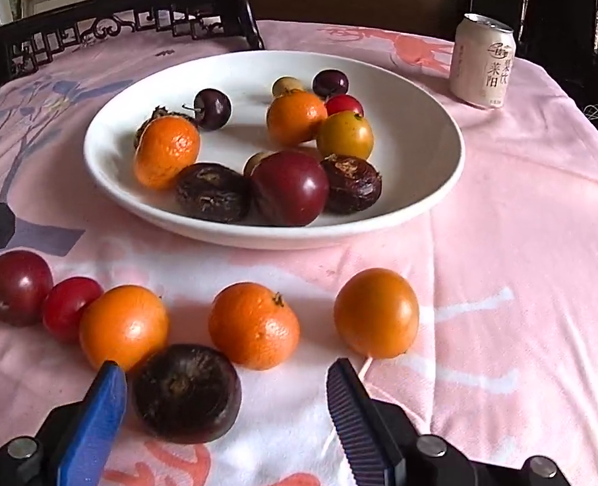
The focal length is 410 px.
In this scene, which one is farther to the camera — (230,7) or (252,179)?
(230,7)

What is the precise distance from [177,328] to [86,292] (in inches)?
1.79

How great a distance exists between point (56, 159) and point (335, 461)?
0.288m

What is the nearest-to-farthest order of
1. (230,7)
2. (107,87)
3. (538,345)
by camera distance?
1. (538,345)
2. (107,87)
3. (230,7)

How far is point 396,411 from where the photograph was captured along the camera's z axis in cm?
9.0

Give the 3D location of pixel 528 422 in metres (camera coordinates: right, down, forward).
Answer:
(0.106, 0.076, 0.148)

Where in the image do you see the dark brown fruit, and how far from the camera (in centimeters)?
(186, 394), 13.6 centimeters

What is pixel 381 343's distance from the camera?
0.519 feet

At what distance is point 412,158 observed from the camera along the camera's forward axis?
0.889 feet

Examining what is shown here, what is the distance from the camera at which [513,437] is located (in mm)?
143

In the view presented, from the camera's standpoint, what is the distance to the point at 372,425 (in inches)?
3.35

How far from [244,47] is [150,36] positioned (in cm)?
16.2

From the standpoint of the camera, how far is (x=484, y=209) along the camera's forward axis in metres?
0.251

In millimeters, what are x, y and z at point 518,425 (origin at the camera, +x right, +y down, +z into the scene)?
(100, 77, 147)

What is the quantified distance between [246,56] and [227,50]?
138 millimetres

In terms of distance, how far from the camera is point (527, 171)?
282 mm

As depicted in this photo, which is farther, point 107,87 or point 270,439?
point 107,87

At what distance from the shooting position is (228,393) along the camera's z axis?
0.456 feet
